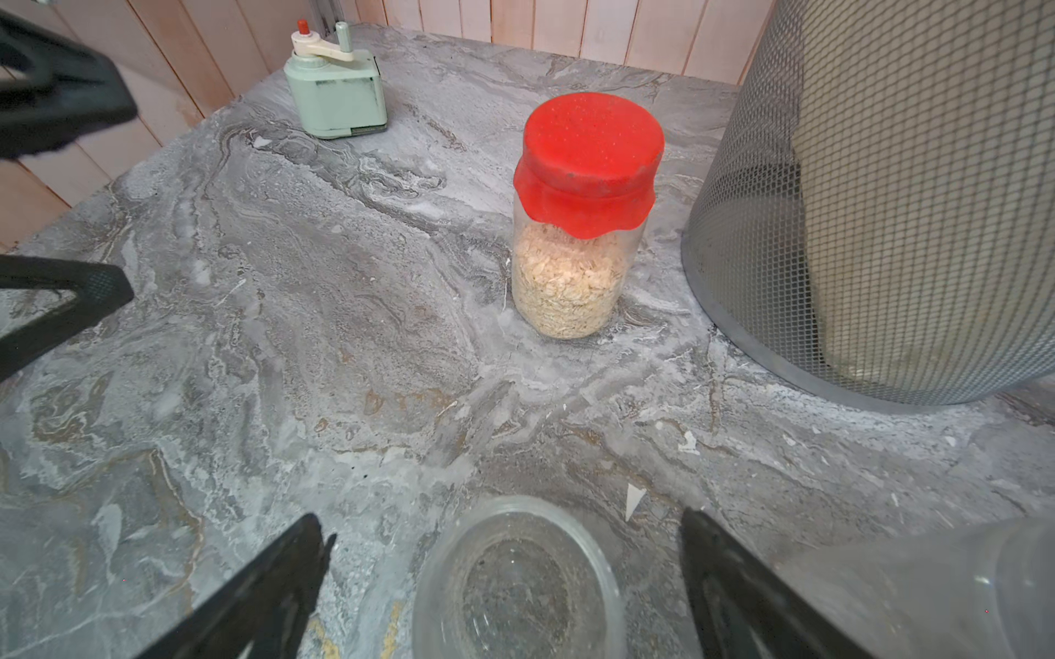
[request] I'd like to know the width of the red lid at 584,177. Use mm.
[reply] 60 millimetres.
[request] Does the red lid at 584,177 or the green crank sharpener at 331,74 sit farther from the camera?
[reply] The green crank sharpener.
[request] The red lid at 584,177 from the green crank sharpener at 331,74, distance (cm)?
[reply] 32.7 centimetres.
